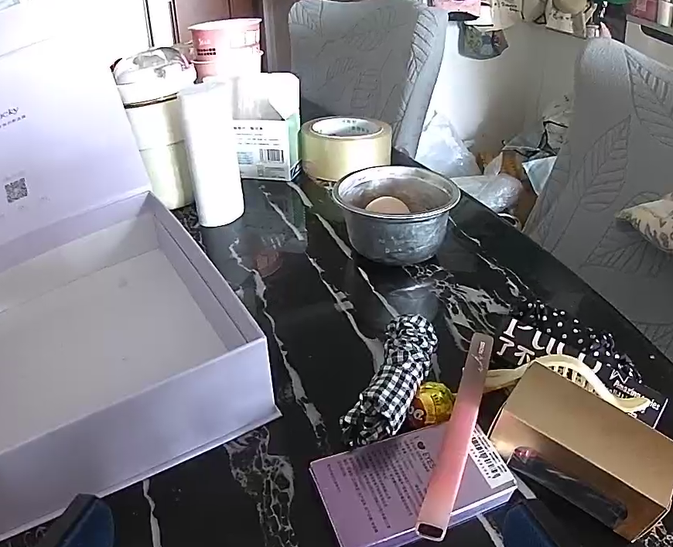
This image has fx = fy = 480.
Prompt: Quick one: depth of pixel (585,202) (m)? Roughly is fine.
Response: approx. 0.52 m

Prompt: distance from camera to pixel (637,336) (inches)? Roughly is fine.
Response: approx. 12 in

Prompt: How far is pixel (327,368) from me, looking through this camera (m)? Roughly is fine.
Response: approx. 0.28 m

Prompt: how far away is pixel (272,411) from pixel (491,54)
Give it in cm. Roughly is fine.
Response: approx. 213 cm

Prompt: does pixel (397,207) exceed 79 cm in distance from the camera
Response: no

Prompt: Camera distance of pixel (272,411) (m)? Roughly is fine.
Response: approx. 0.25 m

